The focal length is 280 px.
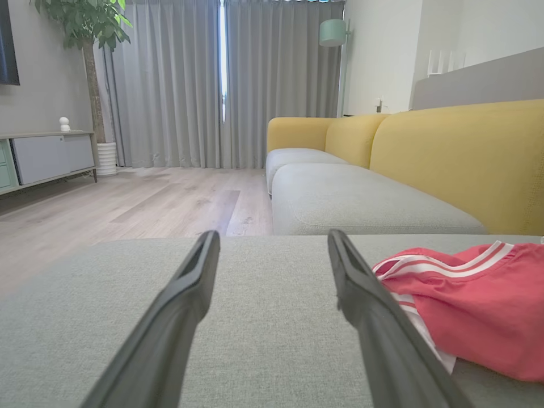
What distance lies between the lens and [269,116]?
3.766 m

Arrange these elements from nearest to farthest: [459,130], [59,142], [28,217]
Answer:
[459,130] < [28,217] < [59,142]

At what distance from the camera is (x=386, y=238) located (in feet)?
1.717

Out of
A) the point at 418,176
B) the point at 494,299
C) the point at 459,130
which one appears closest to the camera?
the point at 494,299

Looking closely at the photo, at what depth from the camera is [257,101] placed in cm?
372.2

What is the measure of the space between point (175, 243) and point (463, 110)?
1090 millimetres

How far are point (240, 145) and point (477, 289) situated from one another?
3765mm

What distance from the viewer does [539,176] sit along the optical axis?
680 millimetres

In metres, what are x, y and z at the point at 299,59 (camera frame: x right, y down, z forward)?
(0.350, -1.855, 3.627)

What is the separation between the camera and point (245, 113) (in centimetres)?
374.8

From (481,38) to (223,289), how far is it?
2.121 metres

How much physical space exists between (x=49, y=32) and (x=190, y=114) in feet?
5.254

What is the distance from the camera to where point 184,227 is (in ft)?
5.325

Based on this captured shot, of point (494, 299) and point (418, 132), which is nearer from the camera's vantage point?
point (494, 299)

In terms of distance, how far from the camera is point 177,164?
3.855m

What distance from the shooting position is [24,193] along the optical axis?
2.261 metres

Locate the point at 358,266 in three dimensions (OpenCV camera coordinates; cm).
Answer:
(2.6, 1.9, 8.3)

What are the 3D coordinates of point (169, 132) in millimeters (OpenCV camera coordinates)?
(-1370, -959, 3752)

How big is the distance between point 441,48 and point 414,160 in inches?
43.94

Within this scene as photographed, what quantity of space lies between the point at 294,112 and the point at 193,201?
2219mm

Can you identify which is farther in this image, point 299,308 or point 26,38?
point 26,38

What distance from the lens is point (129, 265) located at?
0.407 meters

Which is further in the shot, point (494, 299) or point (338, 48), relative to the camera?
point (338, 48)
